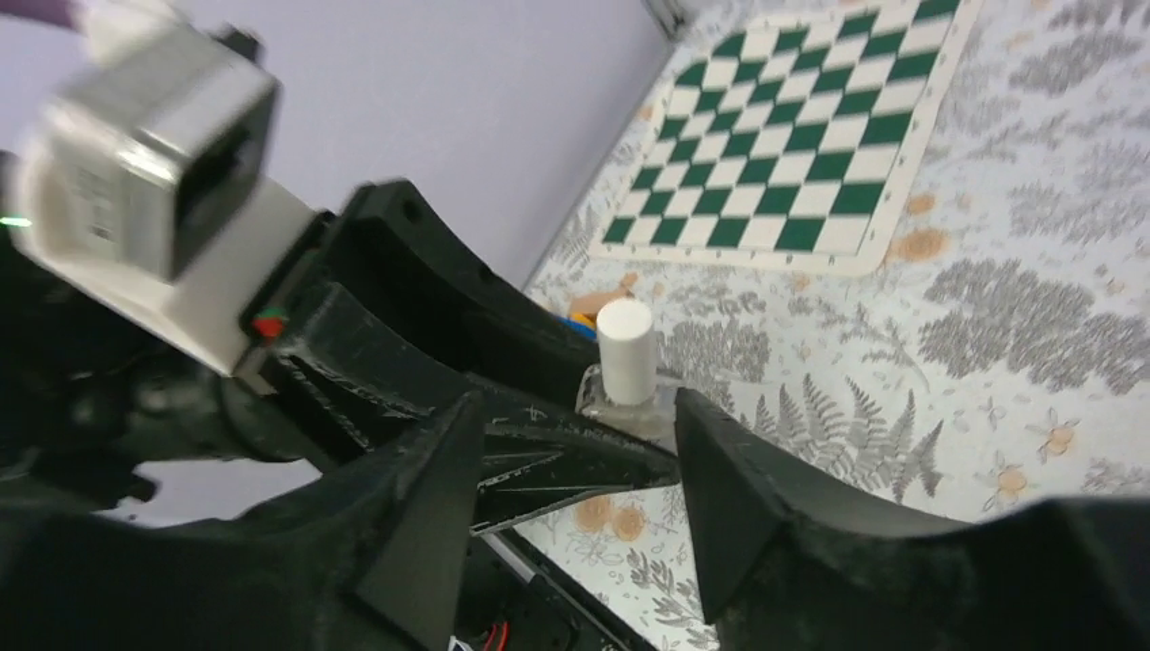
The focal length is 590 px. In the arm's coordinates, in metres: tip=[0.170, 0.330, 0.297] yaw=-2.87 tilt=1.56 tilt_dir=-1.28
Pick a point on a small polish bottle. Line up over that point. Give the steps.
Small polish bottle: at (628, 392)
Going straight down, the gripper lands at: (669, 465)
Error right in the picture ≈ 0.003 m
Error up in the picture ≈ 0.012 m
Picture right, in the arm's axes = (cos(yaw), sin(yaw)) = (cos(-2.87), sin(-2.87)) = (-0.963, -0.268)
Picture up, in the arm's axes = (-sin(yaw), cos(yaw)) = (0.268, -0.963)
Move = error right · picture right + error up · picture up = 0.003 · (-0.963, -0.268) + 0.012 · (0.268, -0.963) = (0.000, -0.012) m
New position = tip + move = (0.170, 0.330) + (0.000, -0.012) = (0.170, 0.318) m
Length of the move = √(0.000² + (-0.012)²) = 0.012 m
Lined up before the move (within 0.02 m)? 0.012 < 0.02, so yes
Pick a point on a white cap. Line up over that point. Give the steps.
White cap: at (624, 322)
Going straight down, the gripper lands at: (669, 465)
Error right in the picture ≈ 0.016 m (measured in the arm's xy plane; from this camera angle, the point appears left of the landing spot)
Error up in the picture ≈ 0.019 m
Picture right, in the arm's axes = (cos(yaw), sin(yaw)) = (cos(-2.87), sin(-2.87)) = (-0.963, -0.268)
Picture up, in the arm's axes = (-sin(yaw), cos(yaw)) = (0.268, -0.963)
Move = error right · picture right + error up · picture up = 0.016 · (-0.963, -0.268) + 0.019 · (0.268, -0.963) = (-0.010, -0.023) m
New position = tip + move = (0.170, 0.330) + (-0.010, -0.023) = (0.160, 0.307) m
Length of the move = √((-0.010)² + (-0.023)²) = 0.025 m
Lined up before the move (within 0.02 m)? 0.025 ≥ 0.02, so no
